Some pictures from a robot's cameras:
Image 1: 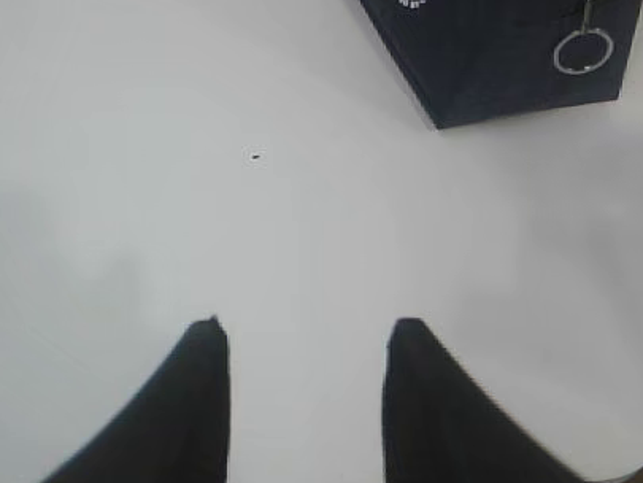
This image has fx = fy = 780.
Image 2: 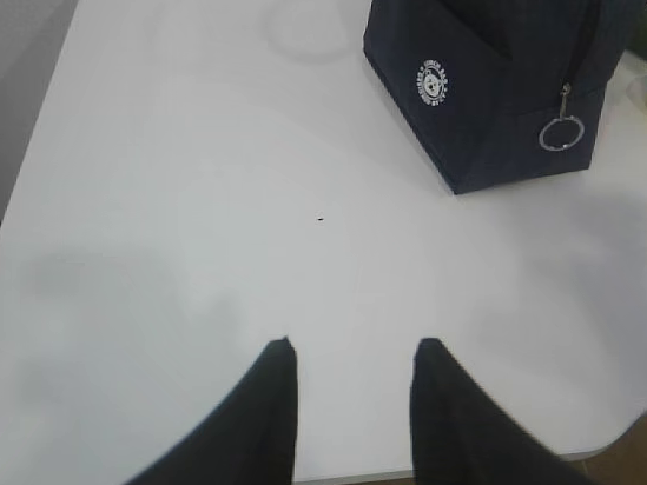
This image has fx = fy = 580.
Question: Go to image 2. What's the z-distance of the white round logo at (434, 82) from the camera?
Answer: Around 44.3 centimeters

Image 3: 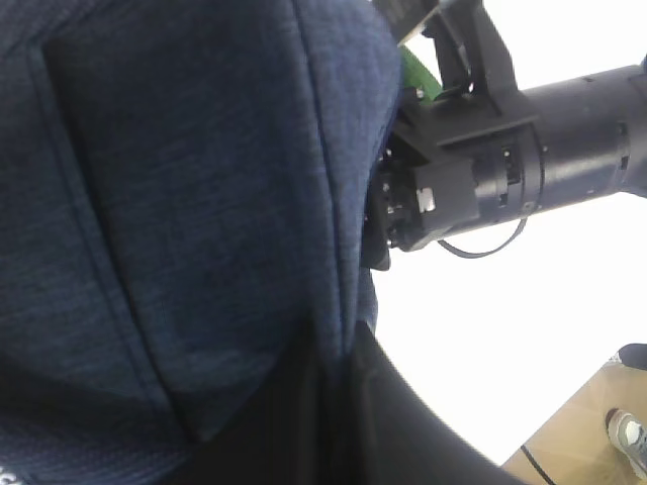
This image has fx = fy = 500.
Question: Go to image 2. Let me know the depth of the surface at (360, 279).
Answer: Around 41.8 centimeters

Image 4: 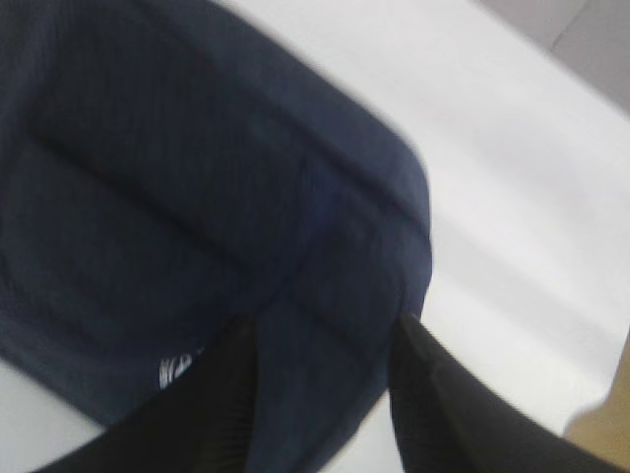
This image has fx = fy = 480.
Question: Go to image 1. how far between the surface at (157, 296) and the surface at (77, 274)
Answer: Around 4.5 centimeters

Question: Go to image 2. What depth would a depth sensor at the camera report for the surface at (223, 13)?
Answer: Around 62.8 centimeters

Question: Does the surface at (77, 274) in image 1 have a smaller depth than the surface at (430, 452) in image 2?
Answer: No

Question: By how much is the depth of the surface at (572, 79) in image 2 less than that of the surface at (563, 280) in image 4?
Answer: 10.3 centimeters

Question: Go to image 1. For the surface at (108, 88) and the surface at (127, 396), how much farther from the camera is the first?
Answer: Around 10.4 centimeters

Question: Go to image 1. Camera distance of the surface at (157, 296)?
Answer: Around 40.0 centimeters

